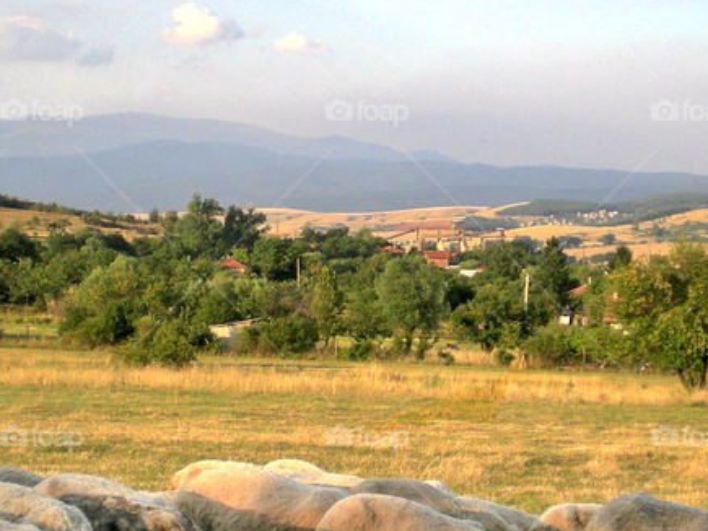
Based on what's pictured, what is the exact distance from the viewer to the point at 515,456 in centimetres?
2745

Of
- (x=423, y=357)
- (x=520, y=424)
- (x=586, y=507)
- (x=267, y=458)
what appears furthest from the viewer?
(x=423, y=357)

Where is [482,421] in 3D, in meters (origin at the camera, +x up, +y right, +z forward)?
(-5.02, 4.16, 35.53)

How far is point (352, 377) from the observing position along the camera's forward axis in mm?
44755

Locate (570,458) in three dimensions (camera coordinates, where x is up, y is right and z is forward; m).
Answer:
(-4.87, 5.47, 27.84)

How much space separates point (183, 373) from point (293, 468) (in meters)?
29.3

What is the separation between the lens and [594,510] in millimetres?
12285

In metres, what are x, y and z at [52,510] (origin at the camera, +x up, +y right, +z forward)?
(-2.08, -2.56, 9.29)

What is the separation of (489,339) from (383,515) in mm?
55574

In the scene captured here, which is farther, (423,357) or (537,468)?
(423,357)

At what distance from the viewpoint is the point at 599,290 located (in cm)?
6136

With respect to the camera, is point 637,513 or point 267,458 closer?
point 637,513

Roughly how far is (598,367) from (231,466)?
47.1 meters

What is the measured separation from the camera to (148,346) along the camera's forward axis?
4583cm

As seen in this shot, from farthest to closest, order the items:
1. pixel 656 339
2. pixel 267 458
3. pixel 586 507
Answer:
pixel 656 339
pixel 267 458
pixel 586 507

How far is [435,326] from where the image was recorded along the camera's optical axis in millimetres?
71577

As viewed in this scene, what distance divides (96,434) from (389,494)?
16.4 metres

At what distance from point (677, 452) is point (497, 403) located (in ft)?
39.6

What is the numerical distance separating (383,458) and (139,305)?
98.7 ft

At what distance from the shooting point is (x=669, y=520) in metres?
10.6

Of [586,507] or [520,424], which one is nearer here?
[586,507]

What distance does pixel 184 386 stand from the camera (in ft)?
134

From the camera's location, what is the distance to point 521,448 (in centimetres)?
2901
